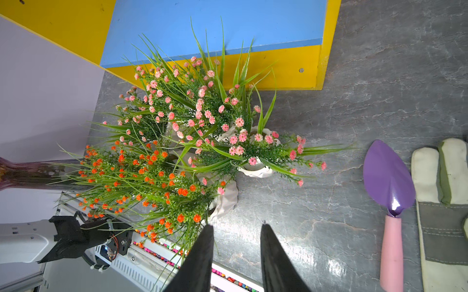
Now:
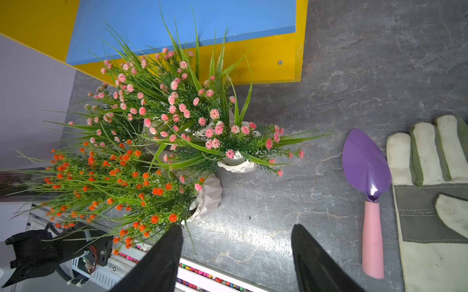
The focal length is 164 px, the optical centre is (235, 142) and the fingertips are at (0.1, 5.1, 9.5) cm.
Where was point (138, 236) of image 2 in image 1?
[161, 232]
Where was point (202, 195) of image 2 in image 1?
[220, 197]
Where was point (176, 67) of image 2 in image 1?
[202, 74]
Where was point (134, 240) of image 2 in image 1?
[158, 235]
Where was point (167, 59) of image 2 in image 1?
[194, 67]
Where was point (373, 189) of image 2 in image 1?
[395, 204]
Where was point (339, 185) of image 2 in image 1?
[358, 196]
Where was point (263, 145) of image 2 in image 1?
[286, 155]
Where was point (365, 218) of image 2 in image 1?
[384, 232]
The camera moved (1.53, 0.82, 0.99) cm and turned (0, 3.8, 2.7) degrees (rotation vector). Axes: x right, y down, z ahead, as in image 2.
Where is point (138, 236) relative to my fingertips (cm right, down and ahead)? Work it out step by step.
Match in image 1: (161, 232)
Lens distortion: small
Without the rotation = (161, 232) rotated by (0, -3.8, -2.7) degrees = (152, 239)
Shift in x = 152 - 138 = 14 px
Pixels from centre = 152 - 235 = -83 px
Depth = (focal length · move right - pixels from centre · move ahead) / shift = (164 · 1.53 - (-83) · 0.99) / 14 = (250.92 - (-82.17)) / 14 = 333.09 / 14 = 23.8 cm
Right of the camera ≈ -14.1 cm
Down from the camera ≈ 12.9 cm
From the fingertips = (right, down, depth) - fingertips = (-14.1, 12.9, 23.8) - (0.1, 5.1, 9.5) = (-14.2, 7.8, 14.3) cm
Between the fingers? no
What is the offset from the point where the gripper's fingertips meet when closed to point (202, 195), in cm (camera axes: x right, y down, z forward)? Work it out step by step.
Match in image 1: (220, 197)
Lens distortion: small
Without the rotation = (220, 197) rotated by (0, -3.8, -2.7) degrees = (212, 198)
Shift in x = 212 - 202 = 10 px
Pixels from centre = 212 - 235 = -23 px
Depth = (focal length · move right - pixels from centre · move ahead) / shift = (164 · 1.53 - (-23) · 0.99) / 10 = (250.92 - (-22.77)) / 10 = 273.69 / 10 = 27.4 cm
Right of the camera ≈ -5.5 cm
Down from the camera ≈ 8.4 cm
From the fingertips = (right, down, depth) - fingertips = (-5.5, 8.4, 27.4) - (0.1, 5.1, 9.5) = (-5.6, 3.3, 17.9) cm
Between the fingers? no
